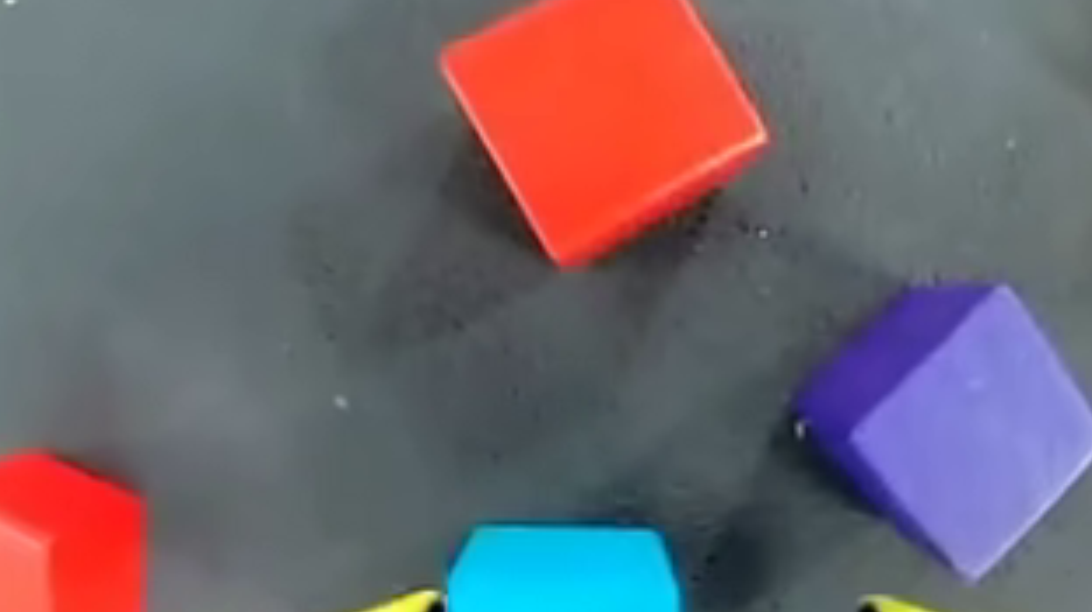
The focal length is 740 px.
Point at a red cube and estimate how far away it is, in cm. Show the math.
Location: (603, 103)
Opposite edges: (499, 165), (711, 41)
Size in the image = √((711 - 499)² + (165 - 41)²) = 246 px
Physical size ≈ 3.0 cm
Depth = focal length · physical size / size in the image = 740 · 3.0 / 246 = 9.0 cm
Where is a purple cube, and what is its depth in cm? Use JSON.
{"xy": [953, 417], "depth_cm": 8.7}
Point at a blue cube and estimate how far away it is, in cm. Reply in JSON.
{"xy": [558, 610], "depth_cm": 8.7}
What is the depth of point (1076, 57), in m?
0.118
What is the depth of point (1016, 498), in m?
0.089
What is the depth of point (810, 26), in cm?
11.5
